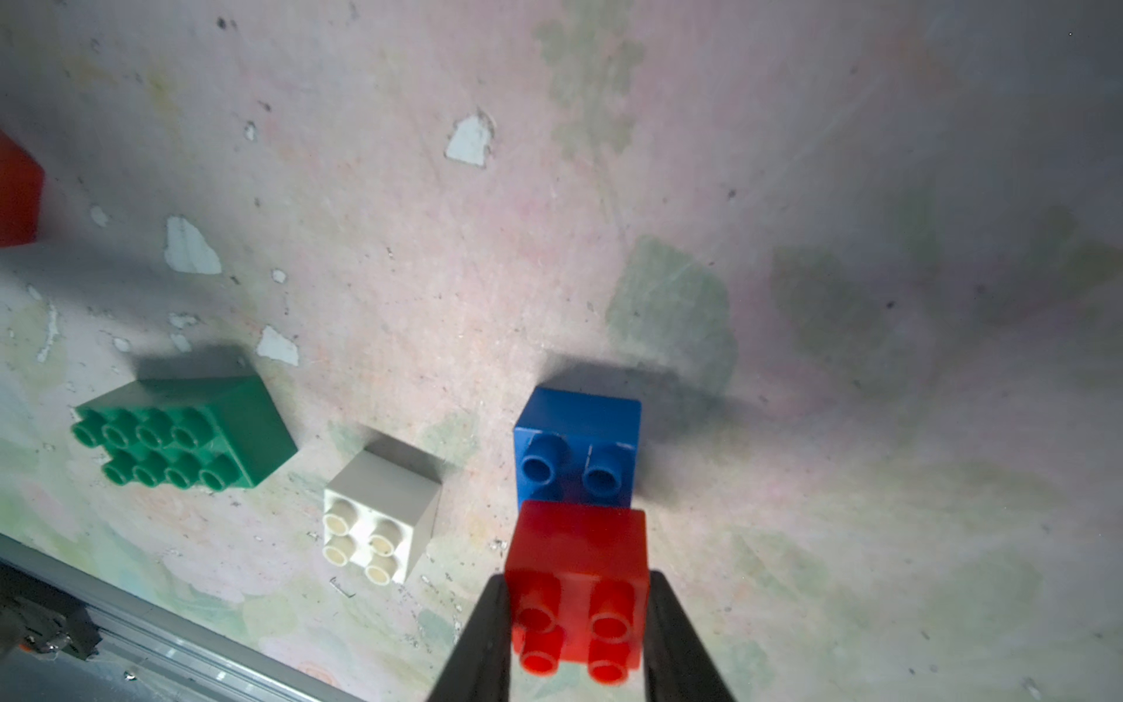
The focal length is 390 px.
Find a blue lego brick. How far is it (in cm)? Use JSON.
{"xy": [575, 430], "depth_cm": 9.8}
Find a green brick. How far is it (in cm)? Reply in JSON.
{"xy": [181, 432], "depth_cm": 12.8}
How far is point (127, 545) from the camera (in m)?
0.218
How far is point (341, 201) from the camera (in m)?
0.107
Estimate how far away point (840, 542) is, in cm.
11.8
